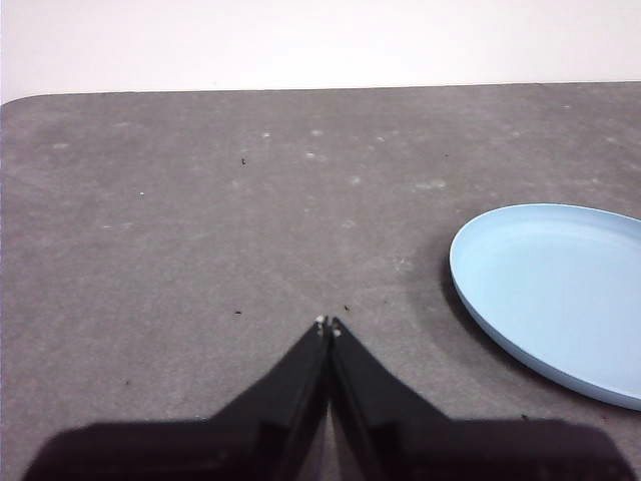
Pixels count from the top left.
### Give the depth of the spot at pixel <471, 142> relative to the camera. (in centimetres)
57

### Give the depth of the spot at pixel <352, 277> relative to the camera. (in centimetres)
34

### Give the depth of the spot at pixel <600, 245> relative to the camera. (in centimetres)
37

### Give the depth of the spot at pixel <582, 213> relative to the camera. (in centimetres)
38

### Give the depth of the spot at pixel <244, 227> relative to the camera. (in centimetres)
39

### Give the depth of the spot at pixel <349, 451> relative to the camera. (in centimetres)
9

